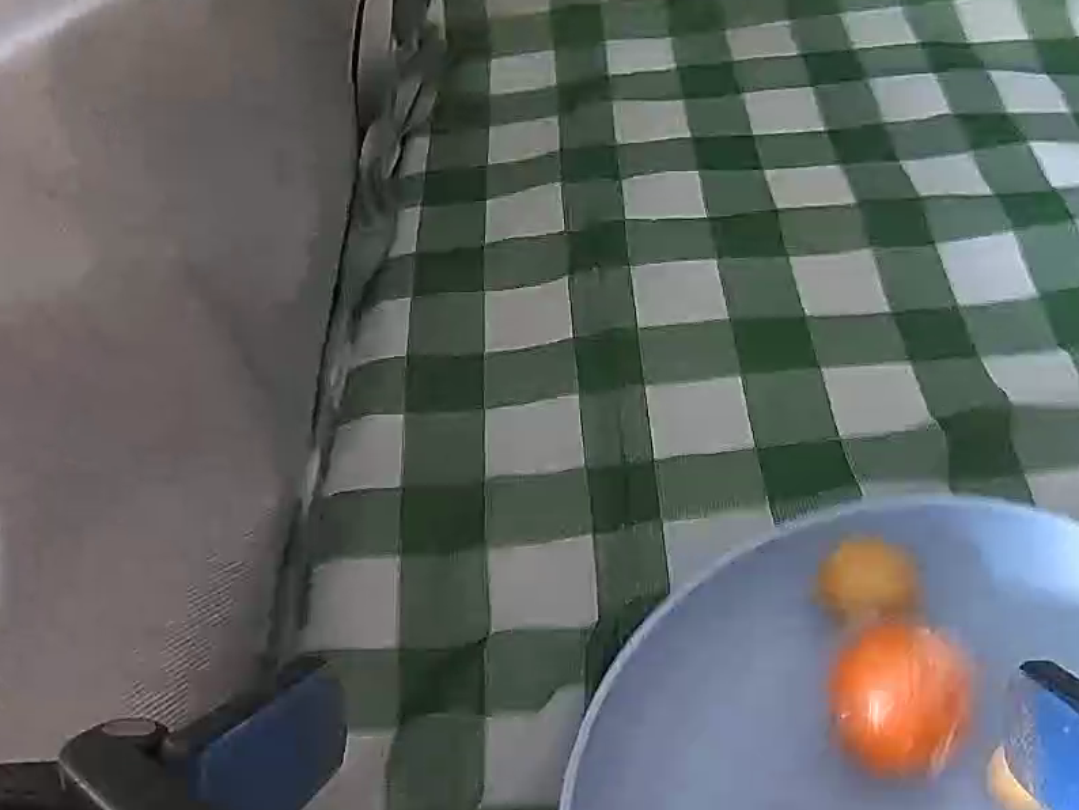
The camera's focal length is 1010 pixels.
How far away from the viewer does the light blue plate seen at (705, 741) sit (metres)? 0.251
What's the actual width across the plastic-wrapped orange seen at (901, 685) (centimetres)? 3.4
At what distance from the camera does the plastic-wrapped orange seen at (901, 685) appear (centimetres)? 23.2
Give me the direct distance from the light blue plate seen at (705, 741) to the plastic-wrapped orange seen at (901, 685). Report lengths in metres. 0.053
